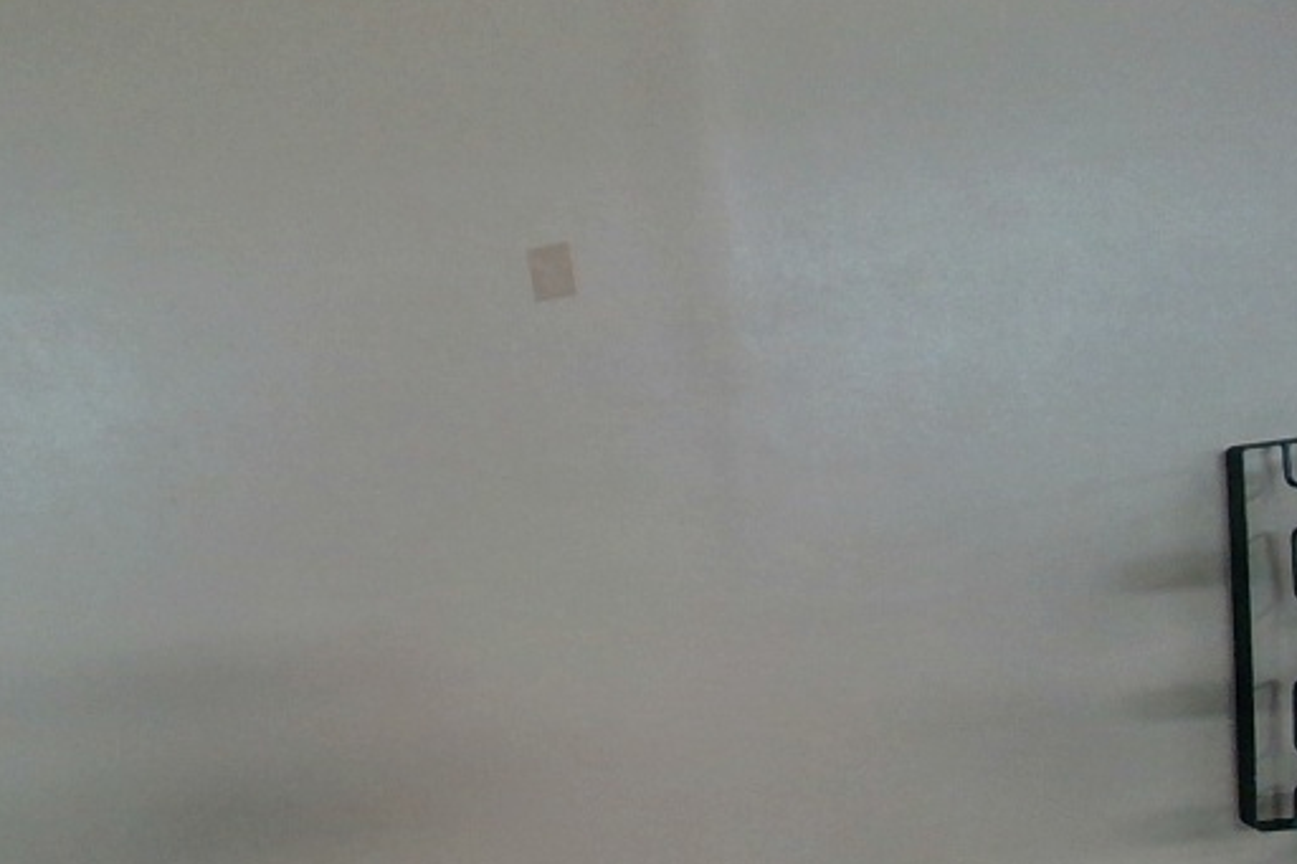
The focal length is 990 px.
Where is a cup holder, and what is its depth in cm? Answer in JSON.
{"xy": [1285, 632], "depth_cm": 56.2}
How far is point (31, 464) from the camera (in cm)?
56.3
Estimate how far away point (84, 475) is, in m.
0.563
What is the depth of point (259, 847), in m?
0.586
